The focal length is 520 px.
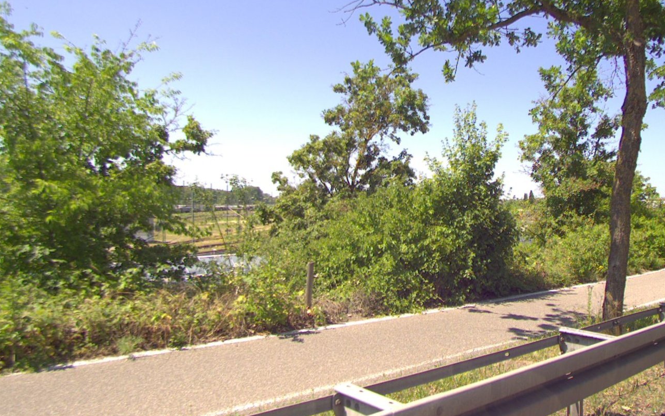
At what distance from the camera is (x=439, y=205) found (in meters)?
8.59

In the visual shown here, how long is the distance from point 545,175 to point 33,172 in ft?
46.5

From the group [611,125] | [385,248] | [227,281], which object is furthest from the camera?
[611,125]

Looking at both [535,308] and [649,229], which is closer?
[535,308]

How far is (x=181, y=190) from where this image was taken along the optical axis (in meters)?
6.47

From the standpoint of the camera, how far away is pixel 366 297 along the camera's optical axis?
23.8 ft

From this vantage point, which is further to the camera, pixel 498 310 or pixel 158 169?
pixel 158 169

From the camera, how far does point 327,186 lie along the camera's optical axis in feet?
55.0

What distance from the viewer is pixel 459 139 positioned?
29.8 feet

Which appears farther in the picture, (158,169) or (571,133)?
(571,133)

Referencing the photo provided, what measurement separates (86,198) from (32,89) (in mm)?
1542

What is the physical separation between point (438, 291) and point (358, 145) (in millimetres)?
8164

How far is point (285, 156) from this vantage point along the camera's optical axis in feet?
50.8

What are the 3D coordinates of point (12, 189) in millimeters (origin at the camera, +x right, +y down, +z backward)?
(-4065, -214, -7099)

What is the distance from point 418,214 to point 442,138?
56.5 inches

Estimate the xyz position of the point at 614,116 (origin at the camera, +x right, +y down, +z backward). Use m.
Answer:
(9.93, -3.12, -17.33)

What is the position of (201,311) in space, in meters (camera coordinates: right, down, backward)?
(-1.43, 1.11, -5.85)

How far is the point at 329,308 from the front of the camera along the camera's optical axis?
675 centimetres

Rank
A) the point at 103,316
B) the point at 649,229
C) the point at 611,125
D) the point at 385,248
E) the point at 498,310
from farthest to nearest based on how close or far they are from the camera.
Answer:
the point at 611,125 → the point at 649,229 → the point at 385,248 → the point at 498,310 → the point at 103,316

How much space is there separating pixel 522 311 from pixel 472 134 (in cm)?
356

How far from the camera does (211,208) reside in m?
7.32

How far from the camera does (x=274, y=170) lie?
1808cm

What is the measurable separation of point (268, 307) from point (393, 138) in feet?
37.9
